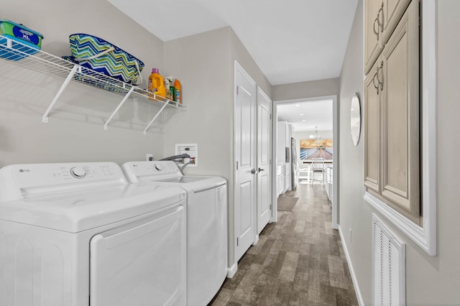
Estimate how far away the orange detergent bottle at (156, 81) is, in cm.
195.3
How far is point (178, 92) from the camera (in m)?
2.213
